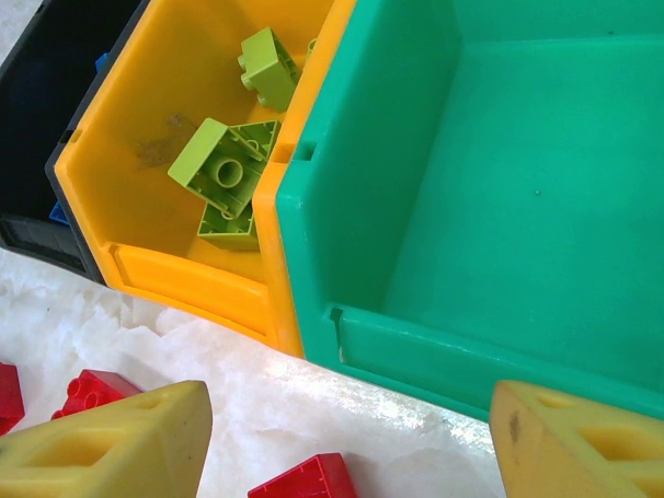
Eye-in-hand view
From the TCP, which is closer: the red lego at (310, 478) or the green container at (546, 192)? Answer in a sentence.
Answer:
Closest is the red lego.
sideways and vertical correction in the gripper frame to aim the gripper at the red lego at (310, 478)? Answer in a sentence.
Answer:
It's 1.4 cm left and 6.7 cm down in the gripper's frame.
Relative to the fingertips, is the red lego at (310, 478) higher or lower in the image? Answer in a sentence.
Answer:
In the image, the red lego at (310, 478) appears lower than the fingertips.
